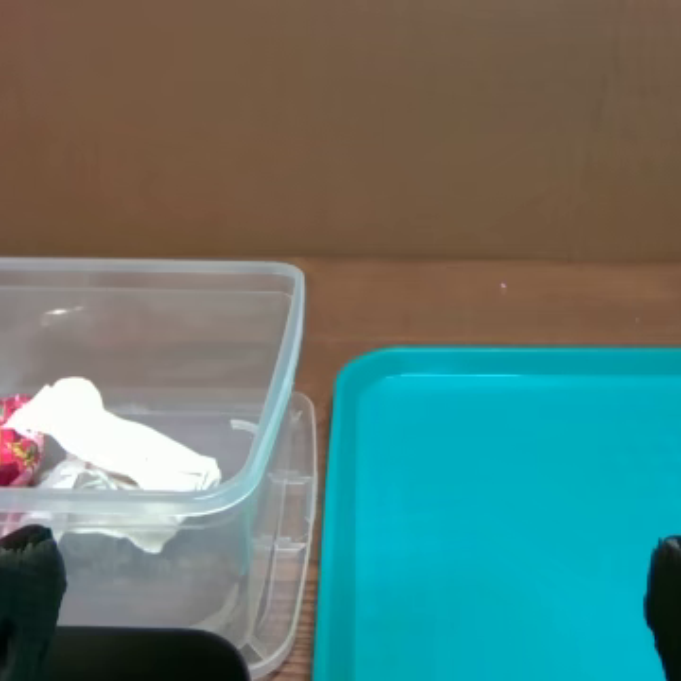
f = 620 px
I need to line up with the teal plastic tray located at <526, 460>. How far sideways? It's 10.0 centimeters right.
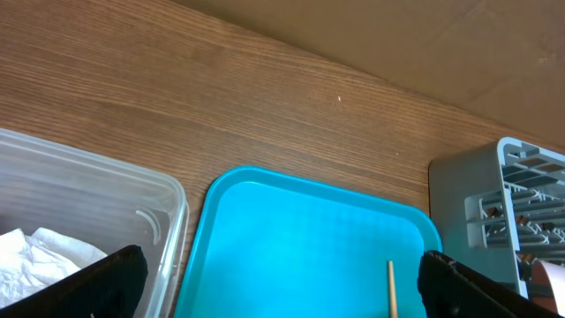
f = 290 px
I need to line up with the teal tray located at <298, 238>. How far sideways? It's 1.9 centimeters right.
